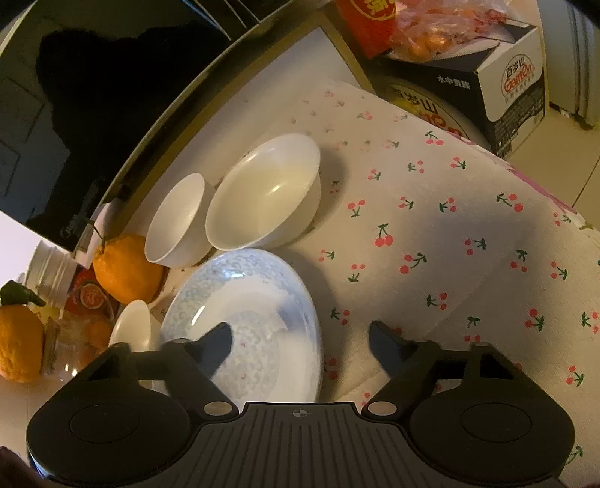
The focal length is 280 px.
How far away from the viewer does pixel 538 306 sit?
0.344ft

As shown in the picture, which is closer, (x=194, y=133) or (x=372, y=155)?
(x=372, y=155)

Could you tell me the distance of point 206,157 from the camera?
1.131 feet

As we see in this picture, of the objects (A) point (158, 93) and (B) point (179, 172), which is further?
(B) point (179, 172)

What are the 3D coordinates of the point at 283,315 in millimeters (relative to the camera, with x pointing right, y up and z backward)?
(-12, -41, -198)

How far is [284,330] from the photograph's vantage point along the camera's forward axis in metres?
0.194

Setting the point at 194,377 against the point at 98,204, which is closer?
the point at 194,377

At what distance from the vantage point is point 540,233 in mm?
115

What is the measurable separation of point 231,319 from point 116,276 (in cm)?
17.5

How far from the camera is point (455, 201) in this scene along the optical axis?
0.516ft

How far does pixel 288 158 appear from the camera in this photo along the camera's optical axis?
0.758 feet

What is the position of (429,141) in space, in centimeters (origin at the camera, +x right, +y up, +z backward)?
(9.8, 8.9, -18.5)

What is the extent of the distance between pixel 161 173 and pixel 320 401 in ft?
1.101

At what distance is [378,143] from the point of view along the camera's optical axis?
0.216m

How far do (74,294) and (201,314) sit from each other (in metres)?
0.244

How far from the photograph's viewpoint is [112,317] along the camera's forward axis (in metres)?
0.336

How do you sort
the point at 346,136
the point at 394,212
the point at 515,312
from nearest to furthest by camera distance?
the point at 515,312 → the point at 394,212 → the point at 346,136

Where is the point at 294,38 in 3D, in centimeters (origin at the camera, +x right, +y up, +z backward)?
(-0.8, 28.6, -28.1)

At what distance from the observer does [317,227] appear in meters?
0.220

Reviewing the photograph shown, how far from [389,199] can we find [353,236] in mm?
37

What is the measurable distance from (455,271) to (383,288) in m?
0.046

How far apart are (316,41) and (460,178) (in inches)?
11.30

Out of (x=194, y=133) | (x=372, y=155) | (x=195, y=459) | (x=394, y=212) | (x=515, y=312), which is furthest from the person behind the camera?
(x=194, y=133)
